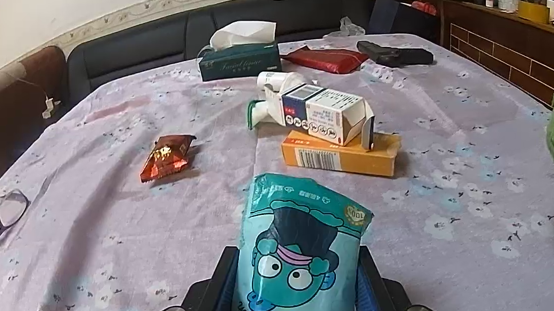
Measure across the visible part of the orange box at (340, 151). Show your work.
True size ~ 10.4 cm
Opposite edges: (280, 146), (397, 156)
Size in pixels = sqrt((397 - 280)**2 + (156 - 146)**2) = 117 px
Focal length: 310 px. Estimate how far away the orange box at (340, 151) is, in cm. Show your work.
Distance = focal length * true size / size in pixels = 310 * 10.4 / 117 = 27.6 cm
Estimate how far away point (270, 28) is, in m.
0.506
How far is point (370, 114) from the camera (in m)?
0.243
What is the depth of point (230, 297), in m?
0.095
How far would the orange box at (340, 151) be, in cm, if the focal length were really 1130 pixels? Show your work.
Distance = focal length * true size / size in pixels = 1130 * 10.4 / 117 = 100.4 cm
